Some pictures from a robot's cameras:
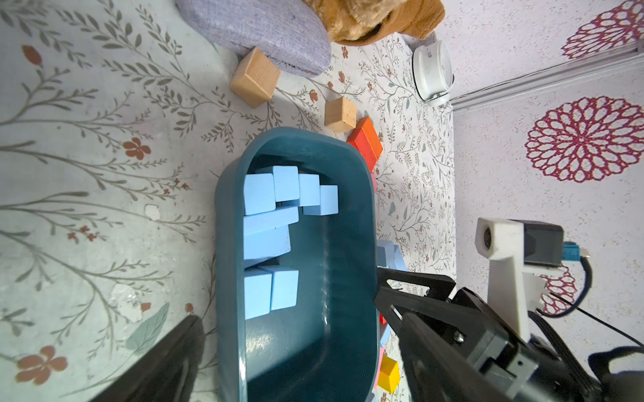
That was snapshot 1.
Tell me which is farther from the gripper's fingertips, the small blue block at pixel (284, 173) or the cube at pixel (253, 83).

the cube

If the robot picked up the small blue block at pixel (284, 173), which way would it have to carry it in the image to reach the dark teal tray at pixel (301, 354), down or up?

down

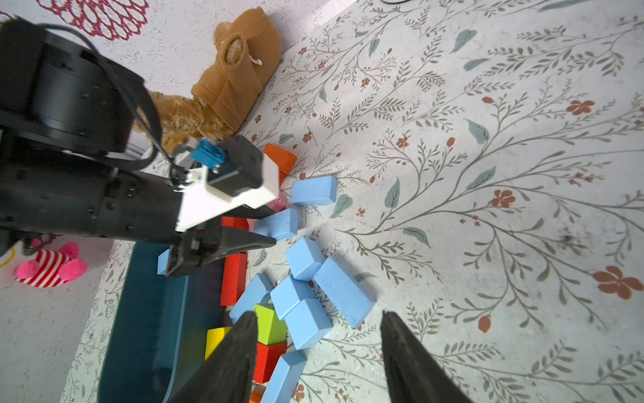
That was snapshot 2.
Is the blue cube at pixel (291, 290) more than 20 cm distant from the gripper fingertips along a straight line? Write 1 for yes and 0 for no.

0

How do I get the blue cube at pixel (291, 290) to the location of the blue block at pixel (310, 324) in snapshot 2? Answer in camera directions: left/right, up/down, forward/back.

1.9 cm right / 2.2 cm down / 2.2 cm back

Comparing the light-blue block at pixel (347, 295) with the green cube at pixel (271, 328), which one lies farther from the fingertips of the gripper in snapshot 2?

the green cube

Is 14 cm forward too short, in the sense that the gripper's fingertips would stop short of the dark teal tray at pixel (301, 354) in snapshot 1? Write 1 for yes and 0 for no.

0

